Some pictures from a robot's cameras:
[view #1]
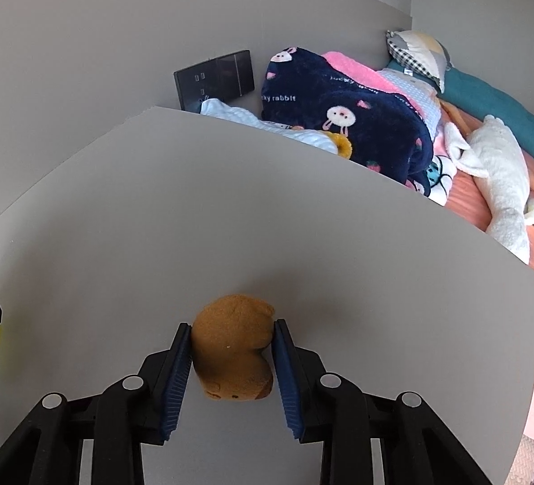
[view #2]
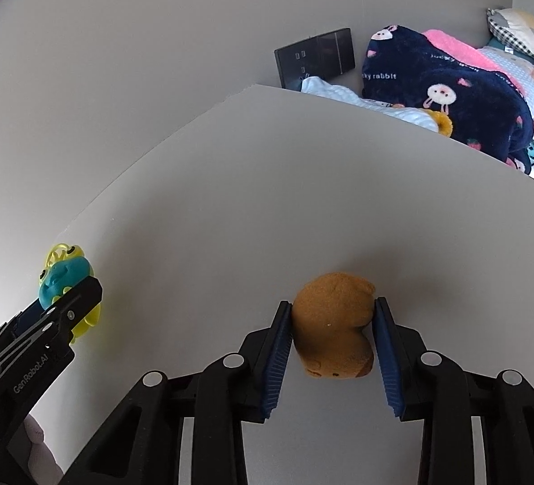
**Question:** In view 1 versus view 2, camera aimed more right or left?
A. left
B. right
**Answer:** B.

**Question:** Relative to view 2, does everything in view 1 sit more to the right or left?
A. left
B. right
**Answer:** A.

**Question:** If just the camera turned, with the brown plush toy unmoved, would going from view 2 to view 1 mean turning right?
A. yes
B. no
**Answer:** A.

